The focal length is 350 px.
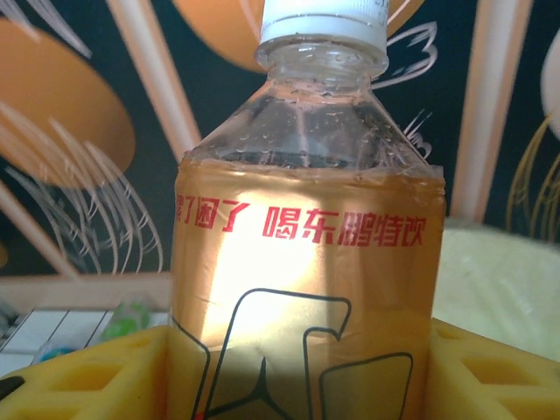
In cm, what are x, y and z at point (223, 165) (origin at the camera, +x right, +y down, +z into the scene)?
(-1.0, -0.8, 6.1)

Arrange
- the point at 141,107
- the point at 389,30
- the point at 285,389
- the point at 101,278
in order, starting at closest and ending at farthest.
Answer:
the point at 285,389
the point at 389,30
the point at 141,107
the point at 101,278

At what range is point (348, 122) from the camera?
0.226 feet

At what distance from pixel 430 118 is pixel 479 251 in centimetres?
15.5

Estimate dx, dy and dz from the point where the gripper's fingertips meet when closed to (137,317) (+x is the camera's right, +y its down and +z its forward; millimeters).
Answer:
(-269, 160, 553)

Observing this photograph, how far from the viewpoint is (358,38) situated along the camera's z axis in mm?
71

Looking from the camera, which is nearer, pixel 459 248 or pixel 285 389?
pixel 285 389

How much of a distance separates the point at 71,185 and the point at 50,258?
215 millimetres

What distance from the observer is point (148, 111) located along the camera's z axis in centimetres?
42.2

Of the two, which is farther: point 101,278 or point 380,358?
point 101,278

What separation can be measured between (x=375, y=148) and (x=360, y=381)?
1.69 inches

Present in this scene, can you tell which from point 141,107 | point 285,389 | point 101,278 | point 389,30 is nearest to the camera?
point 285,389

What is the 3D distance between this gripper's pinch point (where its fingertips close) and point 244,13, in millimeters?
340

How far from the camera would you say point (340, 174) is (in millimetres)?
58

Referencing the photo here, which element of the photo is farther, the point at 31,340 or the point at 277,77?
the point at 31,340

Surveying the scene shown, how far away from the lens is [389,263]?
2.38 inches

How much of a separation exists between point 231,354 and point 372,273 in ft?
0.094

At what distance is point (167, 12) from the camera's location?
347 mm

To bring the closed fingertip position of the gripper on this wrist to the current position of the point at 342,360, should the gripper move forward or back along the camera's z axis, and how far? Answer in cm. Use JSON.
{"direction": "back", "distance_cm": 3.3}

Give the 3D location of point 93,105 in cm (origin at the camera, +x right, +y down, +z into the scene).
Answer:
(-23.1, -13.4, 42.5)

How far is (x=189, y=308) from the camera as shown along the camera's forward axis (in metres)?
0.063

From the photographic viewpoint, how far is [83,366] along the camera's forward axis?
0.070 metres

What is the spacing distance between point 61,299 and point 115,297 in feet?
0.464

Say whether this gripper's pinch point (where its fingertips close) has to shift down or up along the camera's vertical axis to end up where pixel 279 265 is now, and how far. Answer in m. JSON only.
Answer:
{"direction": "up", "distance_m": 0.026}

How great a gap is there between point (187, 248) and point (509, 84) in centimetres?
40.5

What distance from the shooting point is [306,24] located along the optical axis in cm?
7.0

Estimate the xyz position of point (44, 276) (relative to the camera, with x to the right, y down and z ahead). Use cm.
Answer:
(-47.4, 12.6, 68.9)
